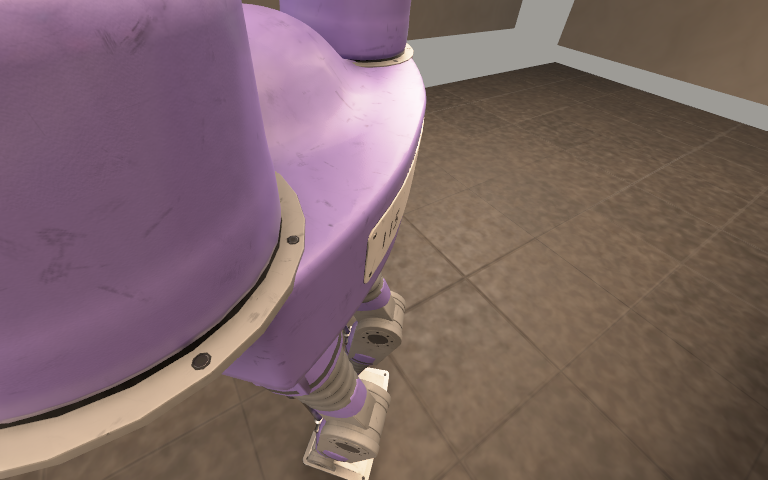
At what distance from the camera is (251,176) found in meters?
0.102

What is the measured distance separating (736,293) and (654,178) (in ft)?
2.859

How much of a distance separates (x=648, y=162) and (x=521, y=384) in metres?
1.923

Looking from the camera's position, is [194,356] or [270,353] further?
[270,353]

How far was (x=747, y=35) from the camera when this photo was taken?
283.1cm

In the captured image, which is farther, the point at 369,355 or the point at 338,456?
the point at 369,355

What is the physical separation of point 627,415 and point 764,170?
228.9 cm

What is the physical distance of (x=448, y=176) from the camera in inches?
70.31

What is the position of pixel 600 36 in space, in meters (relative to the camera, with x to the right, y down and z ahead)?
(2.644, -2.485, 3.751)

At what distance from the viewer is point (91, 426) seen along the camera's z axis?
0.087 metres

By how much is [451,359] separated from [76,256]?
1.071 m

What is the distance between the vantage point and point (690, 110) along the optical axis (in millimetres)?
2701

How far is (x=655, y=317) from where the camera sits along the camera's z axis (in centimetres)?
117.0

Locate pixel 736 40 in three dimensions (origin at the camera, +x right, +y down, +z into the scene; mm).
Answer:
(3321, -1880, 2895)

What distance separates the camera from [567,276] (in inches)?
50.93

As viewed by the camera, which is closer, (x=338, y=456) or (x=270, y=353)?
(x=270, y=353)

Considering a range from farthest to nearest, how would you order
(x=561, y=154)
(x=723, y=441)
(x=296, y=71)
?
1. (x=561, y=154)
2. (x=723, y=441)
3. (x=296, y=71)

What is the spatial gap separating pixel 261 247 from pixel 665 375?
4.581 feet

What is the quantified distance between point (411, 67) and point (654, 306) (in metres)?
1.419

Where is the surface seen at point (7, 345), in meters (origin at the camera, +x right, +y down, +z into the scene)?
(-0.081, 0.023, 0.066)

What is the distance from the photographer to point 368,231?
0.180 m

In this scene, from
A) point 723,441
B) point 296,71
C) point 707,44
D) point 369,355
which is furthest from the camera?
point 707,44

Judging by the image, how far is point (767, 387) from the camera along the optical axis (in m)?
1.001
